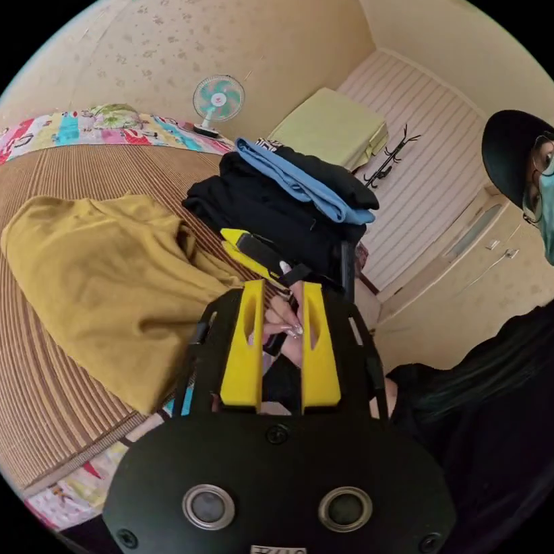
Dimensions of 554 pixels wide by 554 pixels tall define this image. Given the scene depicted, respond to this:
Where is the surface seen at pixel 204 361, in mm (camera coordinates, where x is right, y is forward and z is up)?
(-31, 72, -35)

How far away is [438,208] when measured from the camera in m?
1.62

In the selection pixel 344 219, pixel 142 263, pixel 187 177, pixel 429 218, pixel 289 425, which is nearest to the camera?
pixel 289 425

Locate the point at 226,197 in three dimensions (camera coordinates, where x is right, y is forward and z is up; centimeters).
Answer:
(-10.4, 36.3, 16.2)

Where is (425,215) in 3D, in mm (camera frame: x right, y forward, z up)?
(1708, 1735, 744)

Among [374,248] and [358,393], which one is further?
[374,248]

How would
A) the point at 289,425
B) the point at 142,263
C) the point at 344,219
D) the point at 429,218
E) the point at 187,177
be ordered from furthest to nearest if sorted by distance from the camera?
the point at 429,218 → the point at 187,177 → the point at 344,219 → the point at 142,263 → the point at 289,425

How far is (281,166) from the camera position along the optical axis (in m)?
0.34

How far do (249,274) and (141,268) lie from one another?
0.19 m

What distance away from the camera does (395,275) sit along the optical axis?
2190mm

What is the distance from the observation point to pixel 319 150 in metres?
1.59

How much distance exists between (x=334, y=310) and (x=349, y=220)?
0.30 metres

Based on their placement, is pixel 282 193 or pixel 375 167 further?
pixel 375 167

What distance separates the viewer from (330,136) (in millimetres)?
1538

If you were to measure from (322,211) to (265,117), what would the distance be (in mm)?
1817

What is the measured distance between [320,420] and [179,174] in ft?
2.06

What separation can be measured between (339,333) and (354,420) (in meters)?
0.04

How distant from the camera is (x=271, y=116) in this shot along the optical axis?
1.50 meters

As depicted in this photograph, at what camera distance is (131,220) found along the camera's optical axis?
269 millimetres

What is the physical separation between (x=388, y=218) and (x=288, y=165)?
2157 millimetres

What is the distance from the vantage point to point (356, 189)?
0.36 metres

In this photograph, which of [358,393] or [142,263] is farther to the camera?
[142,263]

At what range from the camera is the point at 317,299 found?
105 mm
